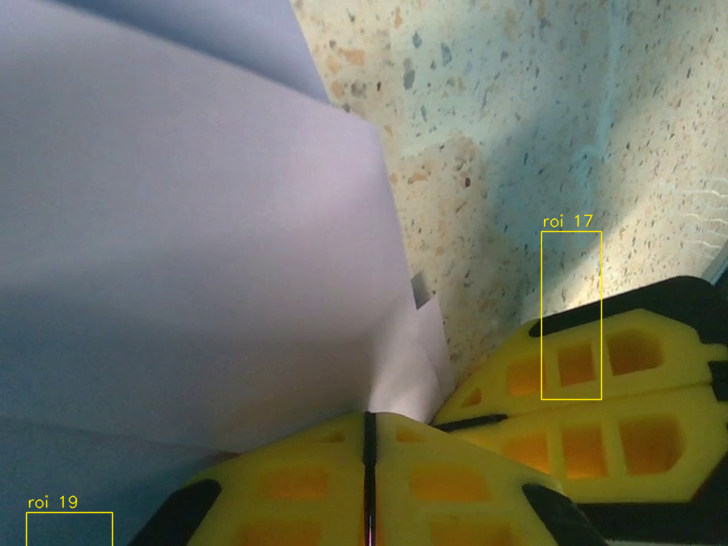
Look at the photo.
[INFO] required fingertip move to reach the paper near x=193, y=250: Left: 2.4 cm; up: 4.9 cm; back: 1.4 cm.
